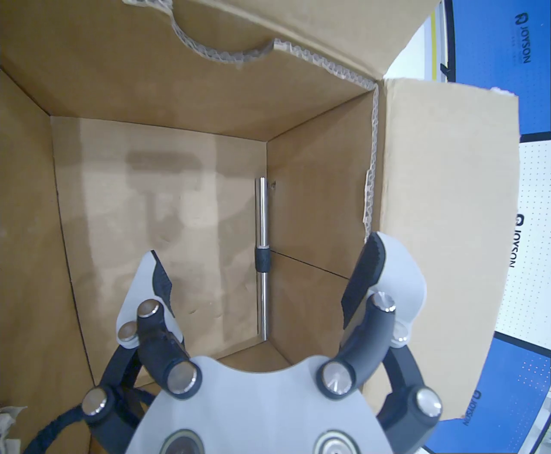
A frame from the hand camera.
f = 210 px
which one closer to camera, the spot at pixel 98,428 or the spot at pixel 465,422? The spot at pixel 98,428.
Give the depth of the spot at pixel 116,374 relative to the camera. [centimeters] 7.3 cm.
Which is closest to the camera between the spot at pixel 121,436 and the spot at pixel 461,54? The spot at pixel 121,436.
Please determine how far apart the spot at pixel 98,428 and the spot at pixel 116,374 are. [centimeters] 1.6 cm.
